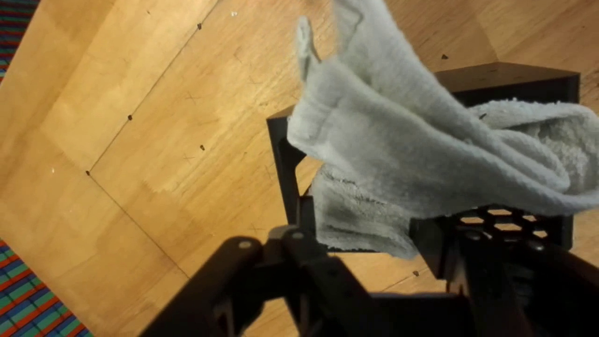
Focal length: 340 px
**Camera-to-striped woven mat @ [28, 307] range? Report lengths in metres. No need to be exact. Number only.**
0.68

